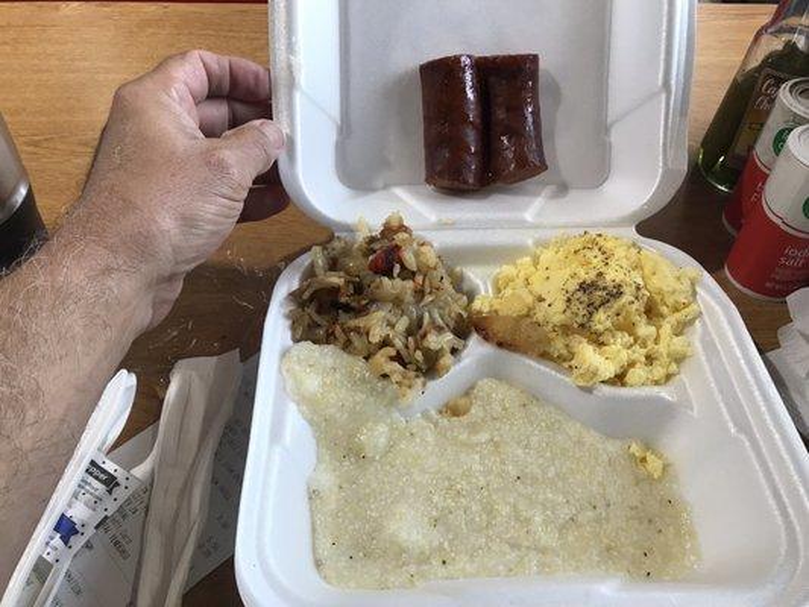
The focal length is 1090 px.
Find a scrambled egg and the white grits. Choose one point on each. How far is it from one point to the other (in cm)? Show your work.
Scrambled egg: at (597, 308), depth ≈ 48.5 cm
White grits: at (474, 486), depth ≈ 46.2 cm
Gap across the image ≈ 9.4 cm
Depth gap = 48.5 - 46.2 = 2.3 cm
Straight-line distance = √(gap across the image² + depth gap²) = √(9.4² + 2.3²) = 9.7 cm
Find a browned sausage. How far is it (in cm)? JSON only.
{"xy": [453, 123], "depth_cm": 53.4}
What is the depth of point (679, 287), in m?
0.495
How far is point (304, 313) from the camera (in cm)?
48.9
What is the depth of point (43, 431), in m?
0.424
